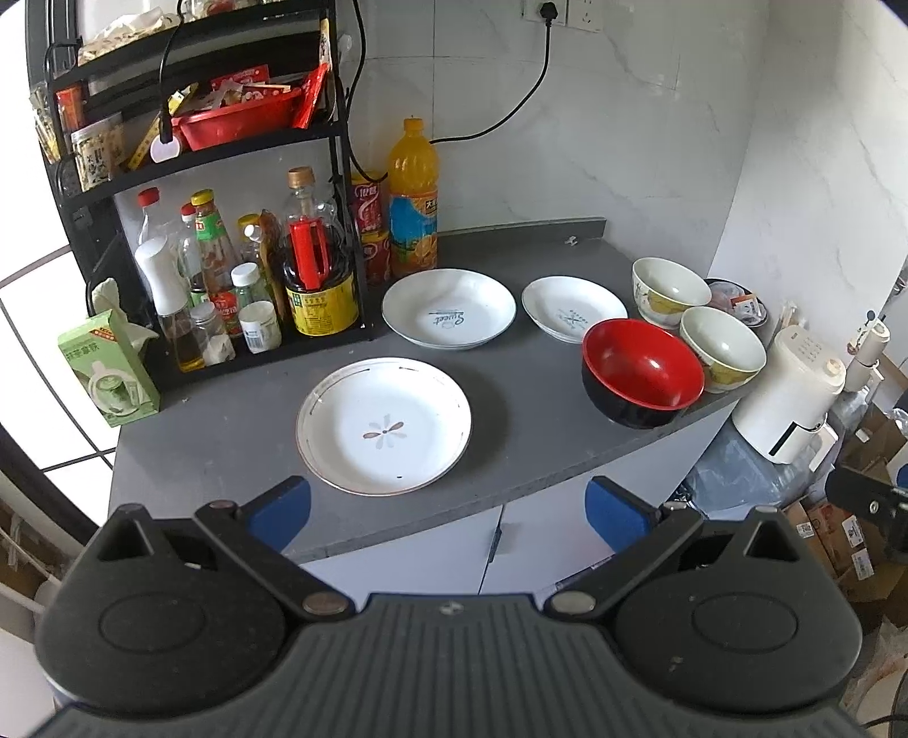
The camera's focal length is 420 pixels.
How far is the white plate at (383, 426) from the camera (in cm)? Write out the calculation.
Real span ≈ 19.8 cm
Edges: (296, 426), (470, 426)
Span in the image = 470 - 296 = 174 px
Depth = focal length * real span / span in the image = 420 * 19.8 / 174 = 47.8 cm
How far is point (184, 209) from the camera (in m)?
0.487
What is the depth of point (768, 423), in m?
0.718
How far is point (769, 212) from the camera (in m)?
0.893
